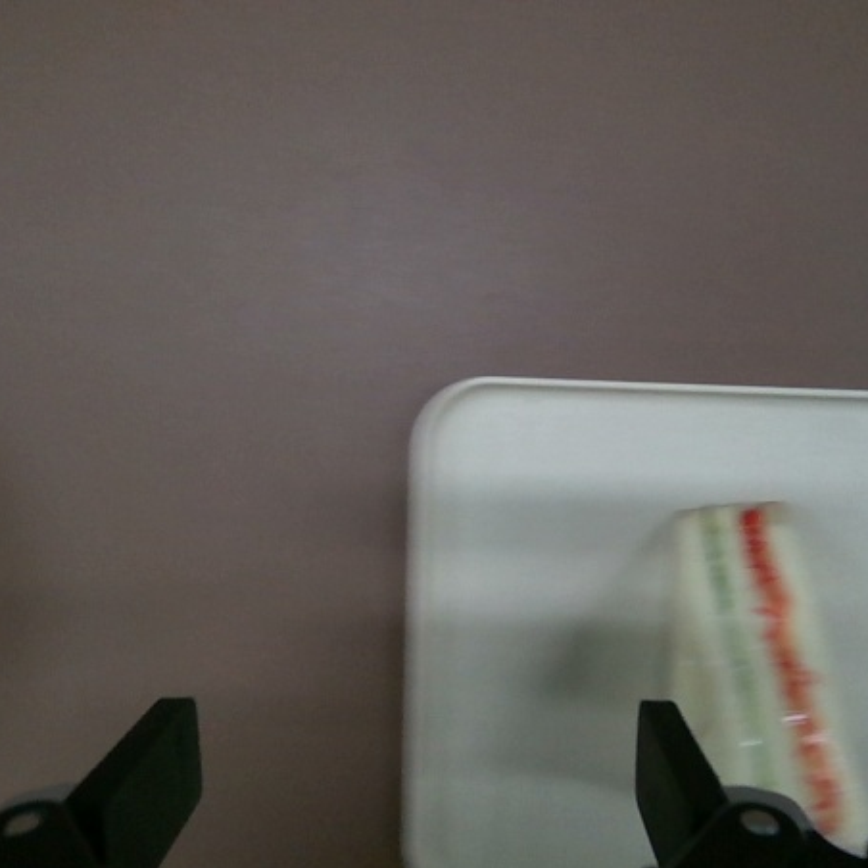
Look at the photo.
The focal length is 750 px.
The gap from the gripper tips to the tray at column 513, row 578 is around 19.4 cm.
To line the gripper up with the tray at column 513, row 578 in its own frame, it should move 2.9 cm to the right and 3.1 cm down.
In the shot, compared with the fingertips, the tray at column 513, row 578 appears higher.
